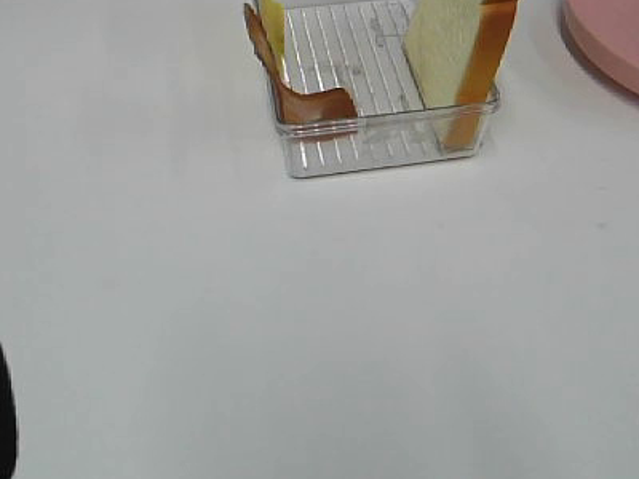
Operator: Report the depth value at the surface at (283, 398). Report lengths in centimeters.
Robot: 39.1 centimeters
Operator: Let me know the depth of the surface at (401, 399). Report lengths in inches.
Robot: 15.4 inches
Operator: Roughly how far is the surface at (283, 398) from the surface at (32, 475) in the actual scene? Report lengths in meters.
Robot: 0.118 meters
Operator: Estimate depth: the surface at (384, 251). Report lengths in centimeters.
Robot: 44.6 centimeters
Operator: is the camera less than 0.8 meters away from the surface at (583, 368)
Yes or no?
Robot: yes
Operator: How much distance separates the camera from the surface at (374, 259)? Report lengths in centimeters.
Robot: 44.3 centimeters
